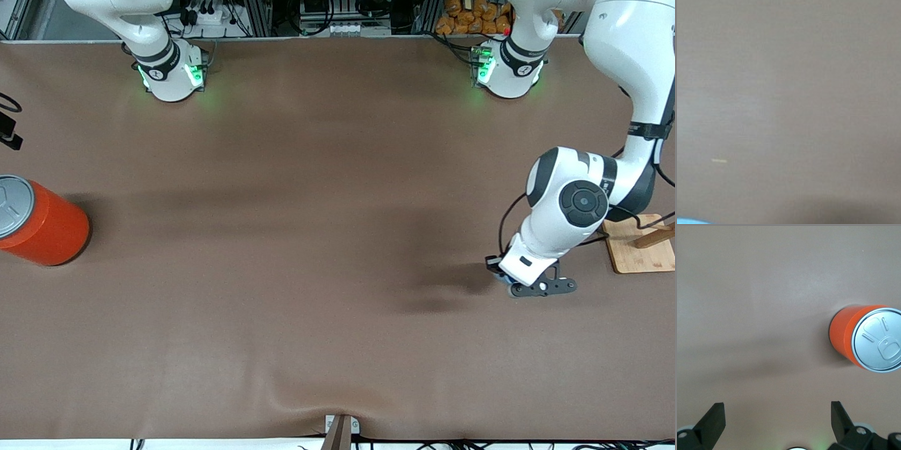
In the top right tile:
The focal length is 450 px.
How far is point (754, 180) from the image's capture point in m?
0.289

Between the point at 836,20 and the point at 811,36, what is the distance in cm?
1.9

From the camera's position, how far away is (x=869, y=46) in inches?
11.26

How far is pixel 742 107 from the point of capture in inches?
11.52

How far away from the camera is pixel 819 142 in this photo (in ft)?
0.938

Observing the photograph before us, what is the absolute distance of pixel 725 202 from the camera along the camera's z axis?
0.953 feet

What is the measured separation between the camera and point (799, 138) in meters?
0.287

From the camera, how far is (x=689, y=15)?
0.300m

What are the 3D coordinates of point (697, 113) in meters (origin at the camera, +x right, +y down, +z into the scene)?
(-0.058, 0.002, 0.296)

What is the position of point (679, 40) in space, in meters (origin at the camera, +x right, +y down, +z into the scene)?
(-0.069, -0.045, 0.300)

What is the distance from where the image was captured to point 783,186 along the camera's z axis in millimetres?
287

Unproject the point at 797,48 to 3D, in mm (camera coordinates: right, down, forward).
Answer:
(6, -39, 291)

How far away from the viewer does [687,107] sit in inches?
11.68
